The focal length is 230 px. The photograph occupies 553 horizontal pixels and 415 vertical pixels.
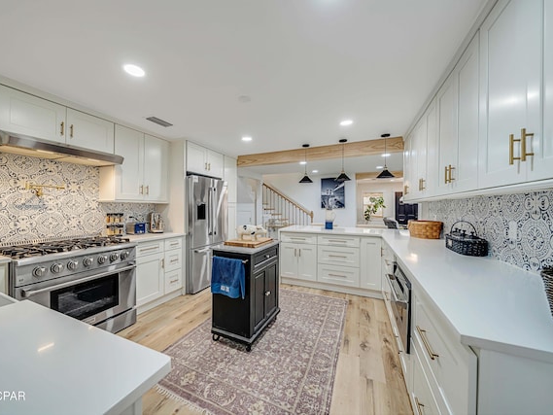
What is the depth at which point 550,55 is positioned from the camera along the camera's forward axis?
884mm

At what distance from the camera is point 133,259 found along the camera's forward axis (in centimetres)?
256

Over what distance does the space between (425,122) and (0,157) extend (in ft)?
13.6

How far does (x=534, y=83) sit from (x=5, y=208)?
3.78 meters

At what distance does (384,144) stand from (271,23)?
9.44 ft

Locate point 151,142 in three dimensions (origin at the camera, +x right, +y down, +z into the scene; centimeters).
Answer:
(-180, -93, 323)

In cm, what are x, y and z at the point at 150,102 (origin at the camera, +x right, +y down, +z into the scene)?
(-130, -107, 231)

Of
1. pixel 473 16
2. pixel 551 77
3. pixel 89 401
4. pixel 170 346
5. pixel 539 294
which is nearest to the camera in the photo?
pixel 89 401

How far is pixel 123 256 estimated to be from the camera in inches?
96.2

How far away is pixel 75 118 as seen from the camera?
2316 mm

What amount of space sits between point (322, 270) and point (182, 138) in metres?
2.96

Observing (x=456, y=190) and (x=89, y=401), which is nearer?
(x=89, y=401)

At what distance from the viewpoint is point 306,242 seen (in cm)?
376

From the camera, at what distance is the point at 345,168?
6059 millimetres

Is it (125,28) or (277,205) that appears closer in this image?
(125,28)

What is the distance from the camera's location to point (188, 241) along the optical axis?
3.44 meters

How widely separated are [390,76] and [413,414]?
7.95 ft

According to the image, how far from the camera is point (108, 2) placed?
1.19 m

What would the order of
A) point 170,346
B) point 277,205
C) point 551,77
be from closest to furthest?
1. point 551,77
2. point 170,346
3. point 277,205

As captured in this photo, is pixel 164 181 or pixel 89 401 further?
pixel 164 181

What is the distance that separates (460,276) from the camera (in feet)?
4.29

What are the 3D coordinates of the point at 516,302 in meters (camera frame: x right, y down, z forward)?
(0.96, 0.38, 0.98)

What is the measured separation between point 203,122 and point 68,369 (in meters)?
2.76
